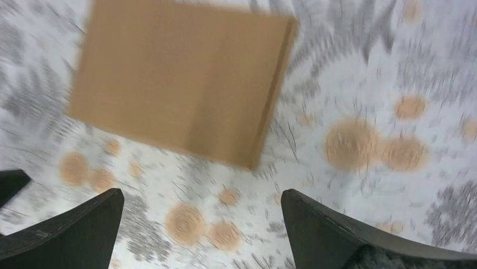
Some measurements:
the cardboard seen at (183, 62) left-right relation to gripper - left
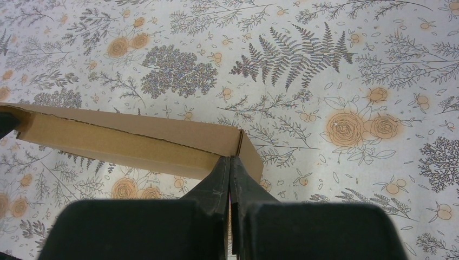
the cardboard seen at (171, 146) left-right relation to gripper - left
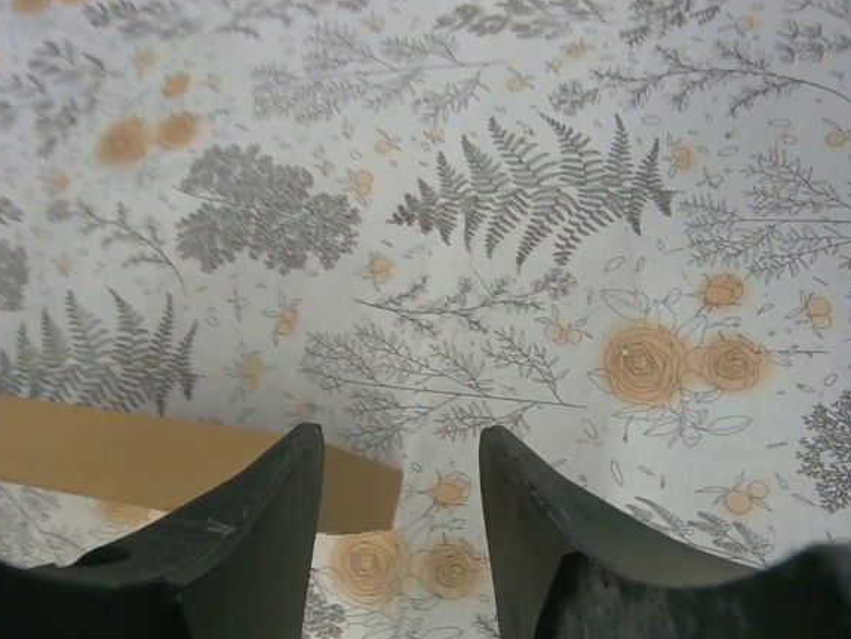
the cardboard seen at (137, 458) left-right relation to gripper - left
